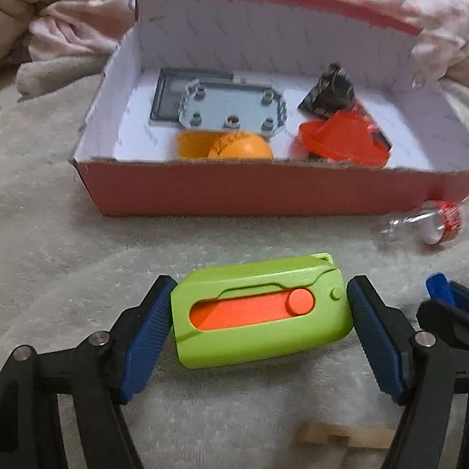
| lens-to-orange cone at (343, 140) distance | 0.187 m |
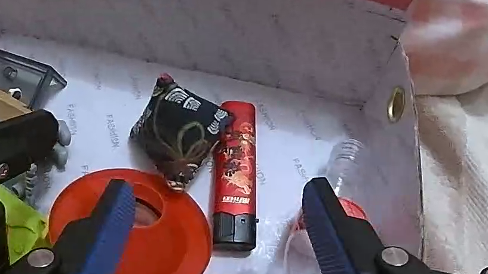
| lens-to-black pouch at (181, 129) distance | 0.160 m |
